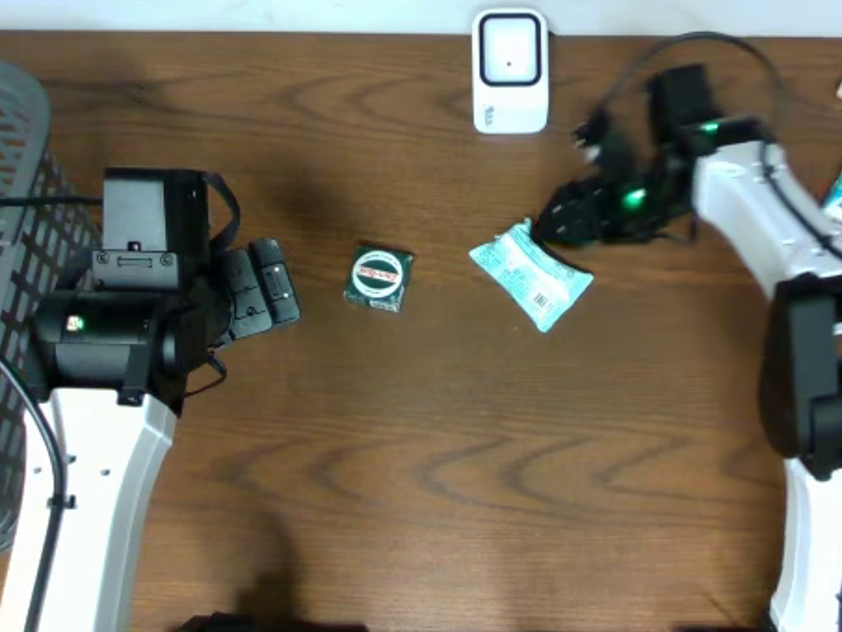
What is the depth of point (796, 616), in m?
0.67
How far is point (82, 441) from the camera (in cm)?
42.9
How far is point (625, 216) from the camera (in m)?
0.83
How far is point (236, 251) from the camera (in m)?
0.63
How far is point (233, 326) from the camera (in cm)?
63.4
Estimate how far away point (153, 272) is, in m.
0.50
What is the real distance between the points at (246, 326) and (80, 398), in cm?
20.4
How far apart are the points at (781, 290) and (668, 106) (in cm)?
30.2
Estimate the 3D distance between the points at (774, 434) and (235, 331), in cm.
39.8
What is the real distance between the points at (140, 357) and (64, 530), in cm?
9.2
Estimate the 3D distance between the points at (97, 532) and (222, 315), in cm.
20.5
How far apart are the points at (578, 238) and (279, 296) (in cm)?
32.1
